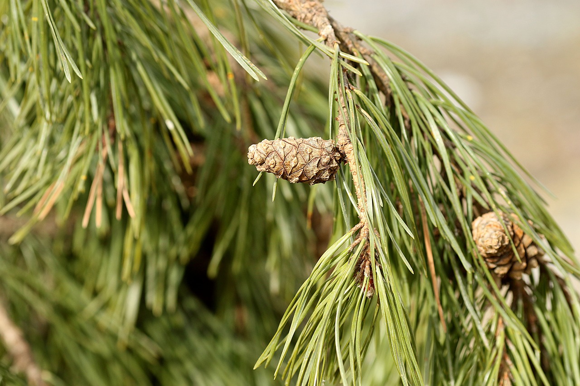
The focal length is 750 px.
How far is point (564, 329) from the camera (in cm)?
50.8
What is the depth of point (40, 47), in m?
0.488
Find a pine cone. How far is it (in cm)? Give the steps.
Pixel: (297, 159)
Edge pixels: (248, 155), (339, 162)
Size in pixels = sqrt((339 - 248)^2 + (162 - 155)^2) = 91 px
Physical size ≈ 4.8 cm
Distance = focal length * physical size / size in pixels = 750 * 4.8 / 91 = 39.6 cm
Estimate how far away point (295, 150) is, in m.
0.393
